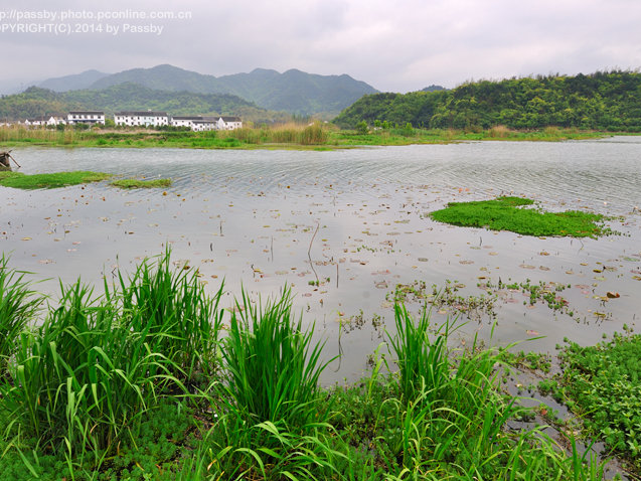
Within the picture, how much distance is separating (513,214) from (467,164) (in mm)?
18478

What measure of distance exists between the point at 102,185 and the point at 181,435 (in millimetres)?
17777

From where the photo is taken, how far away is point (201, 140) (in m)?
47.1

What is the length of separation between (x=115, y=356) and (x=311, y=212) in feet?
34.3

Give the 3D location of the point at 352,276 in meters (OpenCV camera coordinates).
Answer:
(0.63, 0.71, 7.68)

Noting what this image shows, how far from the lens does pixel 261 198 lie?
15.8 meters

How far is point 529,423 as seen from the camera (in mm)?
3881

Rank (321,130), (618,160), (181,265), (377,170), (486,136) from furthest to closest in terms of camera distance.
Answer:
1. (486,136)
2. (321,130)
3. (618,160)
4. (377,170)
5. (181,265)

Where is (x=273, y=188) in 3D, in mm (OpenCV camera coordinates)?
(-2239, -2447, 18197)

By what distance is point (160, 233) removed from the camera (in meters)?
10.4

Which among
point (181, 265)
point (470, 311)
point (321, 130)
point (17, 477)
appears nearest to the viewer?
point (17, 477)

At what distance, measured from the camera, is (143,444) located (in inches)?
129

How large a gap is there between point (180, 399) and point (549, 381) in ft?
13.4

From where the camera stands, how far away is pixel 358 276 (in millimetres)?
7694

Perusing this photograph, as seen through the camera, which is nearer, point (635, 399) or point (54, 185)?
point (635, 399)

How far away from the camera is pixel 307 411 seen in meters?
3.20

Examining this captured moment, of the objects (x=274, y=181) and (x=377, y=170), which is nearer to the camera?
(x=274, y=181)

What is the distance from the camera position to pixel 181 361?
4182 mm

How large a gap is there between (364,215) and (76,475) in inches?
428

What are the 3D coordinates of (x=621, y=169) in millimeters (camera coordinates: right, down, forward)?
(19550, -4622, 25517)

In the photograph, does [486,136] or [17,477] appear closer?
[17,477]

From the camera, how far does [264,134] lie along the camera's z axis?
4476cm

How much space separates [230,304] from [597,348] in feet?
17.2
